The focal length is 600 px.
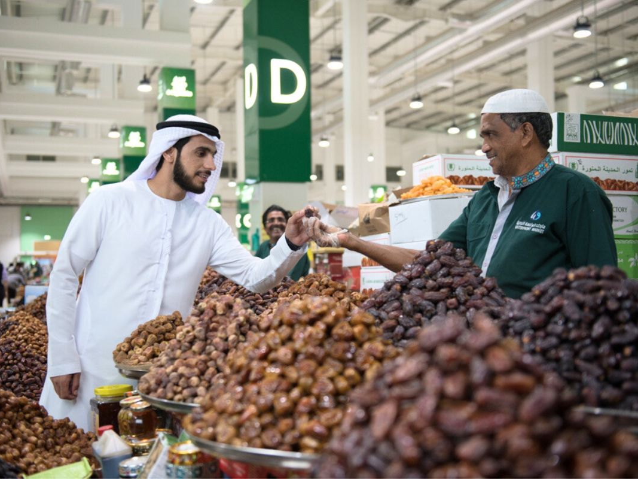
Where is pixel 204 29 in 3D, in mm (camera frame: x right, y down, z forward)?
(-3058, -5613, 16070)

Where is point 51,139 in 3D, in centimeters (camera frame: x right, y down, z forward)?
(-840, -313, 1884)

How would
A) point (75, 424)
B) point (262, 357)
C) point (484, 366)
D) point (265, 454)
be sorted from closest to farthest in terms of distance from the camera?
point (484, 366) < point (265, 454) < point (262, 357) < point (75, 424)

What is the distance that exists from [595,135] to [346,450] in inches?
147

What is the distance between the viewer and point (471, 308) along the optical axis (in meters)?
1.79

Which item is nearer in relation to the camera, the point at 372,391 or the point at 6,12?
the point at 372,391

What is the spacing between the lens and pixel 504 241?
2.55 m

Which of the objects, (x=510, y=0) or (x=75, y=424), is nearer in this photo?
(x=75, y=424)

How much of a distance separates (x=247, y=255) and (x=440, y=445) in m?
2.44

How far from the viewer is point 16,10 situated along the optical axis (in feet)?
44.8

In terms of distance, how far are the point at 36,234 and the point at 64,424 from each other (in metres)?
35.8

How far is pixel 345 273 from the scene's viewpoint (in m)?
8.27

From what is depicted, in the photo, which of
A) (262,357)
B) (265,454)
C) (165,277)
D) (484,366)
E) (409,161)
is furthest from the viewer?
(409,161)

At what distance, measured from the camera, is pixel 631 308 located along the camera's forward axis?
1.34m

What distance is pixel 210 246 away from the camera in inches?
126

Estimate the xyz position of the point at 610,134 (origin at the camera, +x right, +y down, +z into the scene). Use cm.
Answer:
(199, -72, 410)

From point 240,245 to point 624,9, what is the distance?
46.0 ft

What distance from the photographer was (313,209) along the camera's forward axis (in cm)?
290

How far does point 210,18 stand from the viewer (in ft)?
49.8

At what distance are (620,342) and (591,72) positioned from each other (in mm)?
20295

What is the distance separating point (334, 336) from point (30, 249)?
1466 inches

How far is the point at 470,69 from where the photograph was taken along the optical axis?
18402mm
